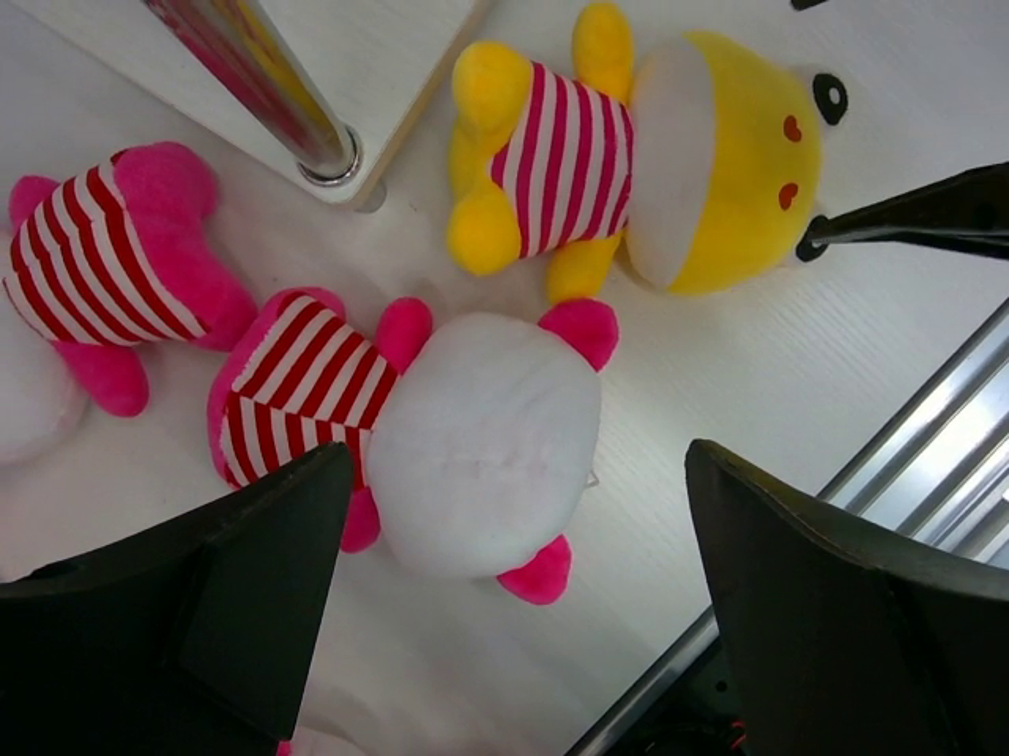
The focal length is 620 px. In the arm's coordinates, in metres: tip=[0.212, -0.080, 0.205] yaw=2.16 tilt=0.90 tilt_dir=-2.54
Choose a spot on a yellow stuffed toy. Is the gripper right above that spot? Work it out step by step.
Yellow stuffed toy: pixel (685, 156)
Spot straight below the gripper: (523, 430)
Gap right in the picture: about 0.070 m
Gap up in the picture: about 0.119 m
Picture right, in the arm's axes = (cos(yaw), sin(yaw)) = (cos(2.16), sin(2.16)) = (-0.556, 0.831)
Picture up, in the arm's axes = (-sin(yaw), cos(yaw)) = (-0.831, -0.556)
Move = gap right * picture right + gap up * picture up = 0.070 * (-0.556, 0.831) + 0.119 * (-0.831, -0.556) = (-0.138, -0.008) m
Target = tip + move = (0.212, -0.080) + (-0.138, -0.008) = (0.074, -0.088) m
Distance to move = sqrt((-0.138)^2 + (-0.008)^2) = 0.138 m
Lined up (within 0.02 m)? 0.138 >= 0.02, so no
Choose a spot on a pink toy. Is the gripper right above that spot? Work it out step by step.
Pink toy: pixel (117, 271)
Spot straight below the gripper: (523, 430)
Gap right in the picture: about -0.174 m
Gap up in the picture: about 0.069 m
Picture right, in the arm's axes = (cos(yaw), sin(yaw)) = (cos(2.16), sin(2.16)) = (-0.556, 0.831)
Picture up, in the arm's axes = (-sin(yaw), cos(yaw)) = (-0.831, -0.556)
Move = gap right * picture right + gap up * picture up = -0.174 * (-0.556, 0.831) + 0.069 * (-0.831, -0.556) = (0.039, -0.183) m
Target = tip + move = (0.212, -0.080) + (0.039, -0.183) = (0.251, -0.263) m
Distance to move = sqrt(0.039^2 + (-0.183)^2) = 0.187 m
Lined up (within 0.02 m)? 0.187 >= 0.02, so no
